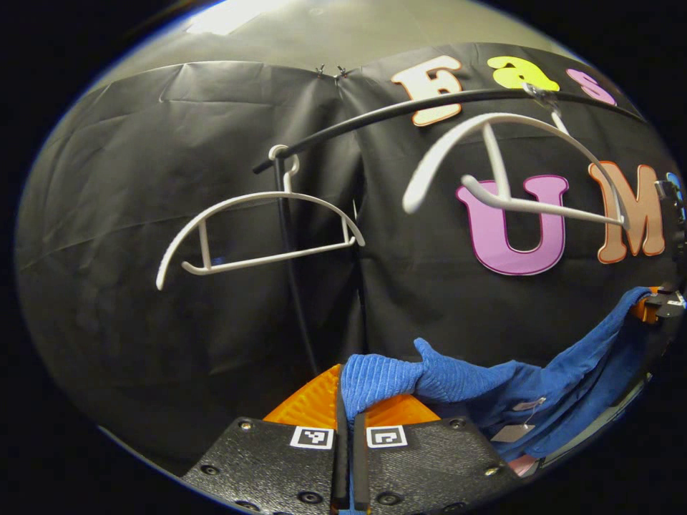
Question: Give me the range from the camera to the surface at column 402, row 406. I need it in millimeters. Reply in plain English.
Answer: From the lens, the surface at column 402, row 406 is about 84 mm away.

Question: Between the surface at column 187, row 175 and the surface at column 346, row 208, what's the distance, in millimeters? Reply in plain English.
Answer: Between the surface at column 187, row 175 and the surface at column 346, row 208, the distance is 470 mm.

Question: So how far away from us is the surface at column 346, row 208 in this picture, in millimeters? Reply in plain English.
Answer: The distance between the camera and the surface at column 346, row 208 comes out to 697 mm.

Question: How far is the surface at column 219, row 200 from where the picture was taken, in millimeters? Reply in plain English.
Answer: As far as I can tell, the surface at column 219, row 200 is 420 mm from the camera.

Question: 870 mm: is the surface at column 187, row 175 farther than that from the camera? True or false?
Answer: false

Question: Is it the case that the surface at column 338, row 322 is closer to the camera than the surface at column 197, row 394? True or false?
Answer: false

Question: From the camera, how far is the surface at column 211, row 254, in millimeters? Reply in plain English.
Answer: Relative to the camera, the surface at column 211, row 254 sits at a depth of 401 mm.

